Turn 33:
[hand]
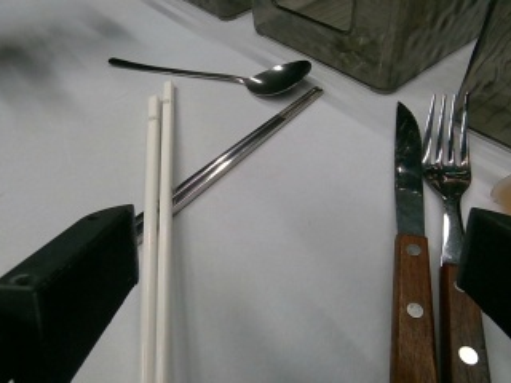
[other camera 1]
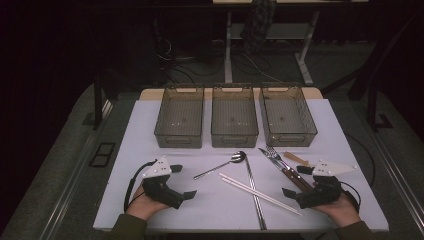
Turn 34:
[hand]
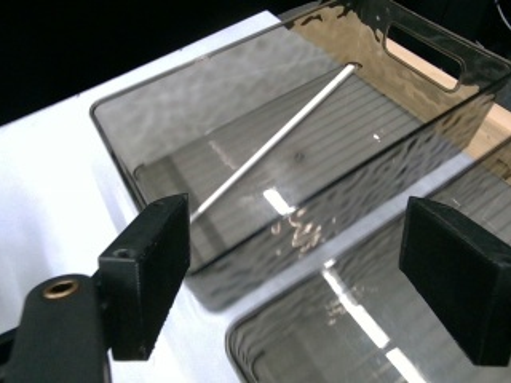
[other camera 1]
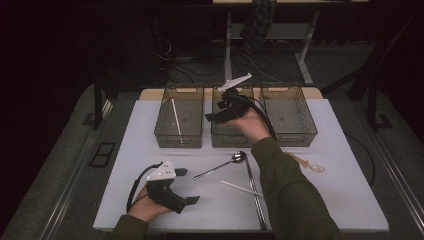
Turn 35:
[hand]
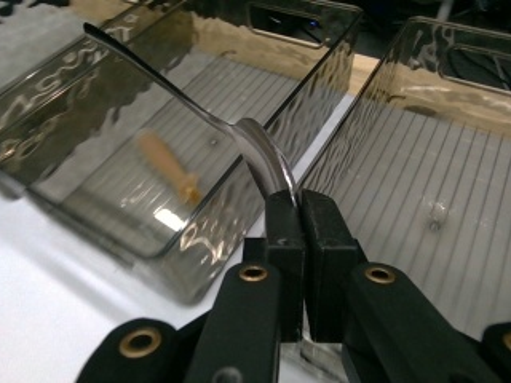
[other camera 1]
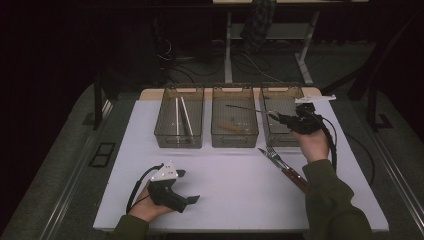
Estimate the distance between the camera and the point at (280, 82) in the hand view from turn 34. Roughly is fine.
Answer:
33 centimeters
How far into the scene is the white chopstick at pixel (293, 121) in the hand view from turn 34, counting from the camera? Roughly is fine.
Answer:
32 centimeters
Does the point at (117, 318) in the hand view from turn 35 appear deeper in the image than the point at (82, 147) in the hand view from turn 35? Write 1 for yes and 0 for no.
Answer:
0
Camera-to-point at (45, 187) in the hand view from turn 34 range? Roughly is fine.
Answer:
31 centimeters
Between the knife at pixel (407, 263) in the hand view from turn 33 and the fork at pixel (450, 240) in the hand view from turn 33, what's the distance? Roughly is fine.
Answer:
3 centimeters
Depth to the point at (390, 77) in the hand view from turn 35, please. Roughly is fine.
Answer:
29 centimeters
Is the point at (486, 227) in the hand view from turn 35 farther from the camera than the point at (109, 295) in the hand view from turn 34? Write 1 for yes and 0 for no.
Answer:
1
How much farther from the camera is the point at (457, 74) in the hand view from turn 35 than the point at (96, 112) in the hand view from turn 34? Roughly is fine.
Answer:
4 centimeters
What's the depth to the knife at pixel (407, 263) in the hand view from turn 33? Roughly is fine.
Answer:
14 centimeters
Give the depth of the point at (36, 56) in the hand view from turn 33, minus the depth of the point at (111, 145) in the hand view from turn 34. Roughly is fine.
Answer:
11 centimeters
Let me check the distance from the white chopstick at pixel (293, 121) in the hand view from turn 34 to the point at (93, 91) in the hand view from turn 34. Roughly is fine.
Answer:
22 centimeters
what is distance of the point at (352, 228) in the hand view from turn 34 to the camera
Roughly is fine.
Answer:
26 centimeters
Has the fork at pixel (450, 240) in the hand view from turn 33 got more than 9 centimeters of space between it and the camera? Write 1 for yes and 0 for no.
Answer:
1
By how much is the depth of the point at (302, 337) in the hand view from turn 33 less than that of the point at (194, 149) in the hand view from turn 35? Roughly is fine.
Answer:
17 centimeters
